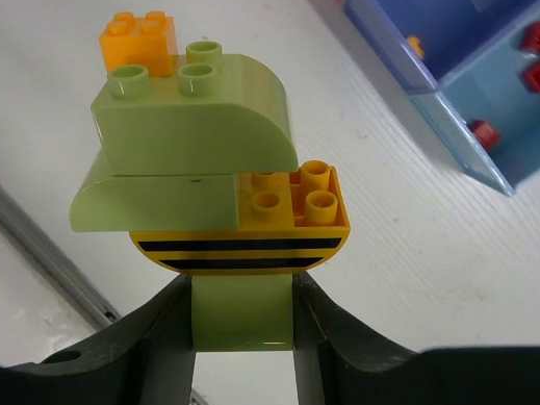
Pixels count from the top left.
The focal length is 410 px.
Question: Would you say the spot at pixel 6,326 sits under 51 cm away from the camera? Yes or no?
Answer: Yes.

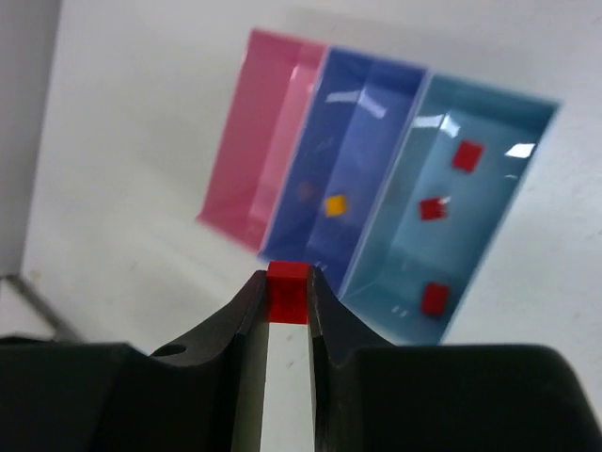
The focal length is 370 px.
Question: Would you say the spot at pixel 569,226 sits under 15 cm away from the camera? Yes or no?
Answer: No.

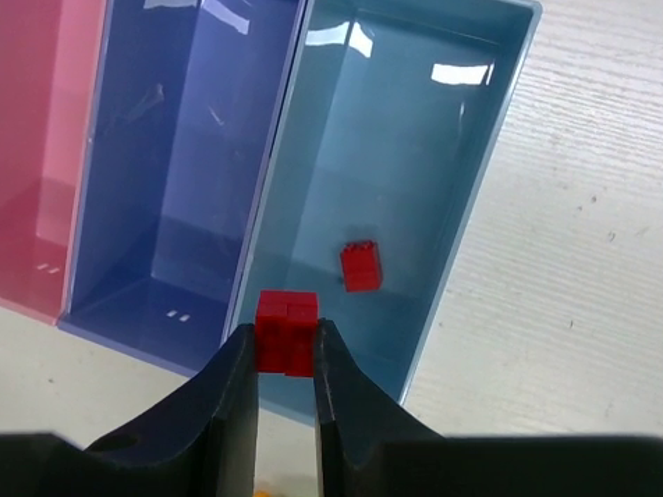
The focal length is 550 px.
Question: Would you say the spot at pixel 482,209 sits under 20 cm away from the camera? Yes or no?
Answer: No.

